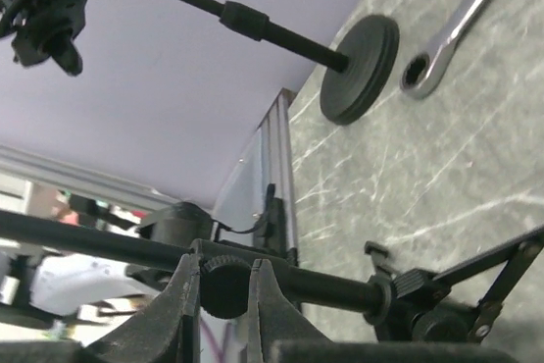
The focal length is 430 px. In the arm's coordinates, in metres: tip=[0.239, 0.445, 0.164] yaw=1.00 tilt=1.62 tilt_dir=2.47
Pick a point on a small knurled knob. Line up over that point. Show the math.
Small knurled knob: at (224, 284)
Going straight down, the gripper lands at: (424, 329)
Offset right in the picture ≈ 0.001 m
Offset up in the picture ≈ -0.009 m, after correcting for the viewing angle (in raw pixels, the point is above the landing spot)
Picture right, in the arm's axes = (cos(yaw), sin(yaw)) = (cos(1.00), sin(1.00)) = (0.540, 0.841)
Picture up, in the arm's axes = (-sin(yaw), cos(yaw)) = (-0.841, 0.540)
Move = offset right × picture right + offset up × picture up = 0.001 × (0.540, 0.841) + (-0.009) × (-0.841, 0.540) = (0.008, -0.004) m
New position = tip + move = (0.239, 0.445) + (0.008, -0.004) = (0.247, 0.441) m
Distance to move = √(0.008² + (-0.004)²) = 0.009 m
Lined up to begin with (within 0.02 m)? 0.009 < 0.02, so yes
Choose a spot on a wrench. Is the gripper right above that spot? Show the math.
Wrench: at (452, 28)
Going straight down, the gripper lands at: (424, 329)
Offset right in the picture ≈ 0.074 m
Offset up in the picture ≈ 0.214 m
Picture right, in the arm's axes = (cos(yaw), sin(yaw)) = (cos(1.00), sin(1.00)) = (0.540, 0.841)
Picture up, in the arm's axes = (-sin(yaw), cos(yaw)) = (-0.841, 0.540)
Move = offset right × picture right + offset up × picture up = 0.074 × (0.540, 0.841) + 0.214 × (-0.841, 0.540) = (-0.140, 0.178) m
New position = tip + move = (0.239, 0.445) + (-0.140, 0.178) = (0.099, 0.623) m
Distance to move = √((-0.140)² + 0.178²) = 0.226 m
Lined up (within 0.02 m)? 0.226 ≥ 0.02, so no
